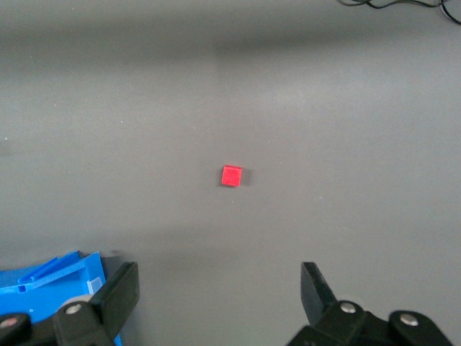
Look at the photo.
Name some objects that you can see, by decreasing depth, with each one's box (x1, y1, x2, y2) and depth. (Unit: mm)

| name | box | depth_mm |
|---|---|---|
| blue plastic bin | [0, 251, 105, 323] | 641 |
| red cube | [222, 165, 242, 187] | 562 |

